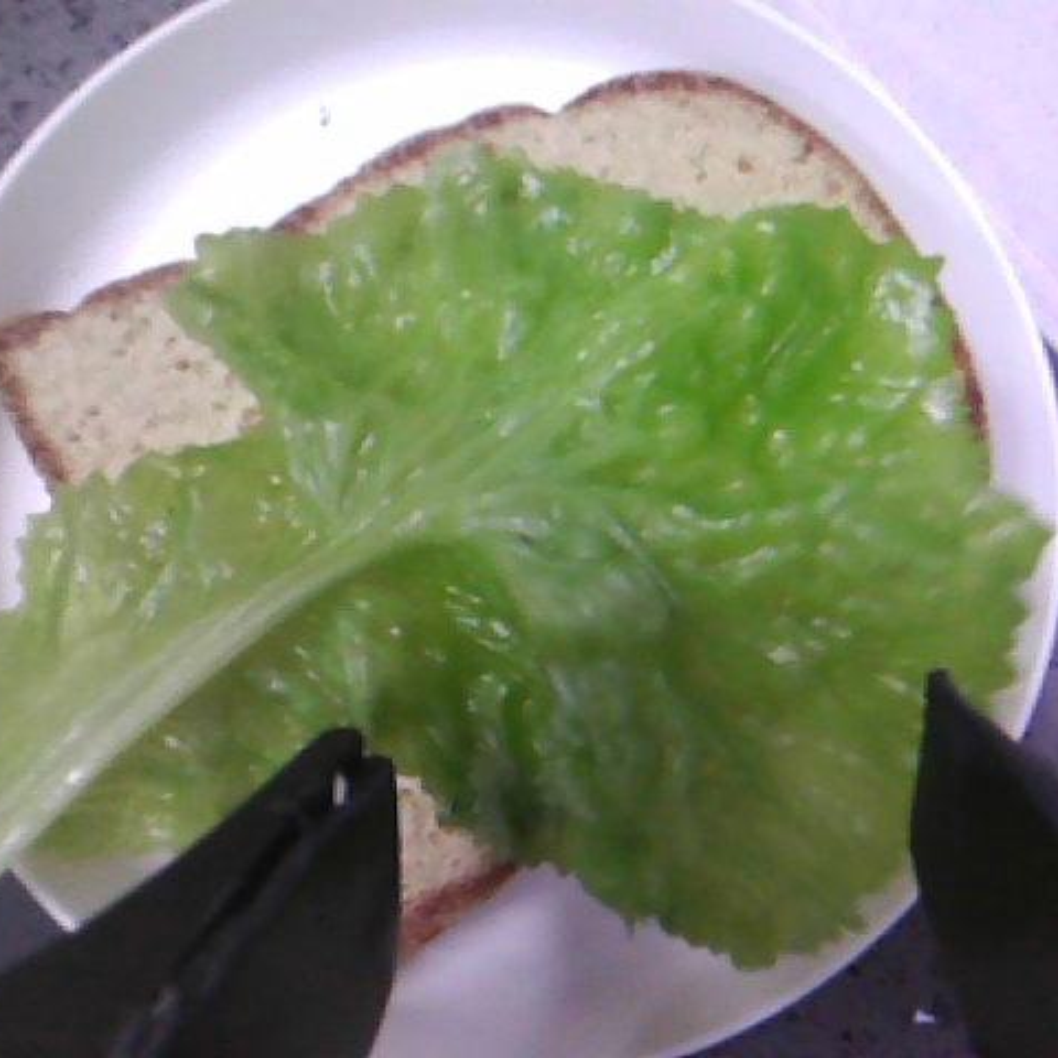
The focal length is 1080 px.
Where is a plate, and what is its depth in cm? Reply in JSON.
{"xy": [247, 104], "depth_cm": 19.3}
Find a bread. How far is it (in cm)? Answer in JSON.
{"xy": [104, 384], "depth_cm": 17.0}
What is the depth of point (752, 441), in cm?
16.0
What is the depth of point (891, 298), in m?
0.163
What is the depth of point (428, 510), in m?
0.152
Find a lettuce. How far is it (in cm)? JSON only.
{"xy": [609, 508], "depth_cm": 15.2}
